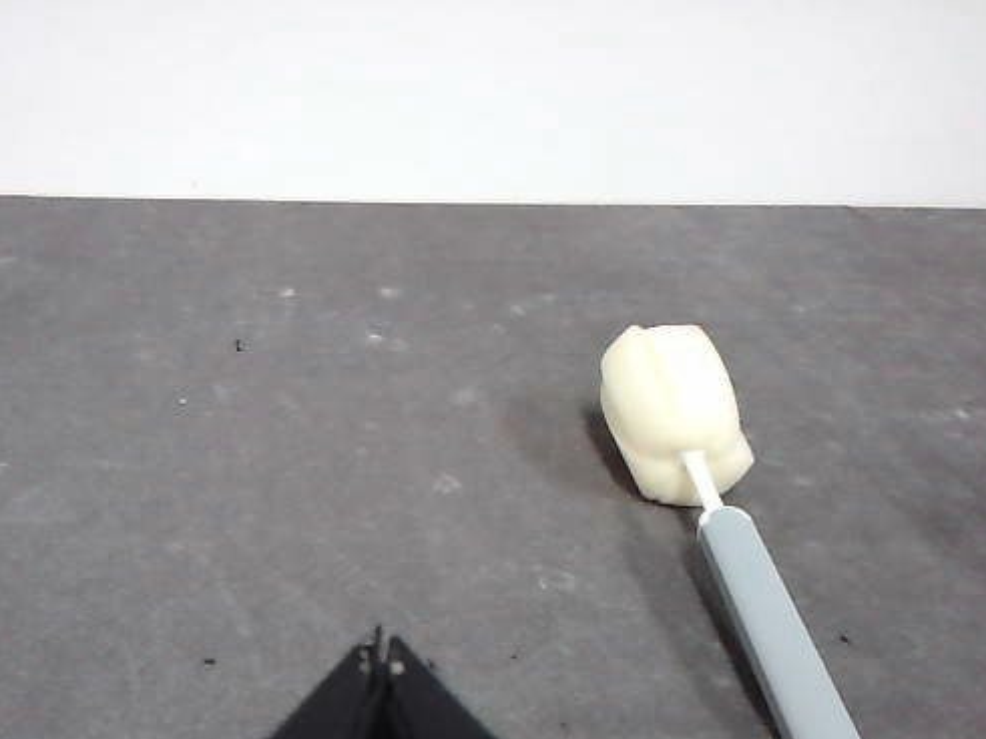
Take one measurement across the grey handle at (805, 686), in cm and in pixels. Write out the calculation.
True size ≈ 1.9 cm
Opposite edges: (768, 704), (828, 675)
Size in the image = √((828 − 768)² + (704 − 675)²) = 67 px
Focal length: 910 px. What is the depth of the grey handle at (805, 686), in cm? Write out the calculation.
Depth = focal length × true size / size in the image = 910 × 1.9 / 67 = 25.8 cm
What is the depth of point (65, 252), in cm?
61.4
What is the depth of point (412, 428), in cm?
43.3
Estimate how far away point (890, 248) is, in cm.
69.6
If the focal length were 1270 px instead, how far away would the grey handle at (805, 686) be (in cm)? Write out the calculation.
Depth = focal length × true size / size in the image = 1270 × 1.9 / 67 = 36.0 cm
